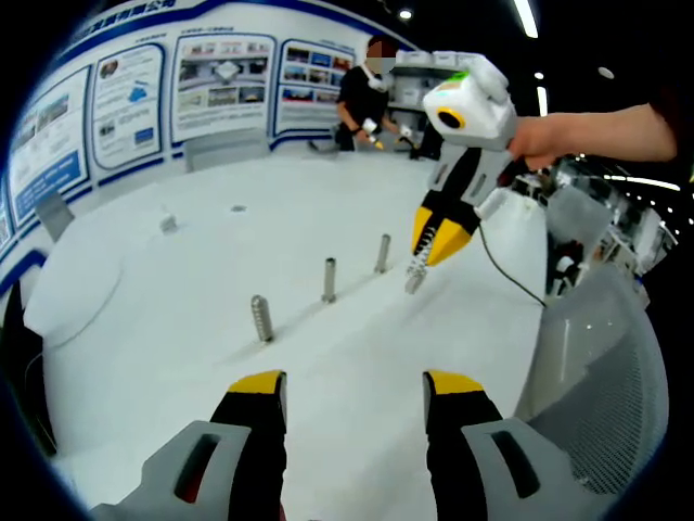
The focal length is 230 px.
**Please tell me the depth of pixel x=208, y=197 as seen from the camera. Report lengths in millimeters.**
520 millimeters

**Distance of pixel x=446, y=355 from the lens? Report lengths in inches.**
8.8 inches

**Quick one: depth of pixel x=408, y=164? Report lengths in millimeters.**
1183 millimeters

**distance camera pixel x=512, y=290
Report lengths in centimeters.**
33.3 centimeters

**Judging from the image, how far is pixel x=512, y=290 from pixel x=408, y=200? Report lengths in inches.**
15.5 inches

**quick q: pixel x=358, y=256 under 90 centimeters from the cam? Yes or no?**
Yes

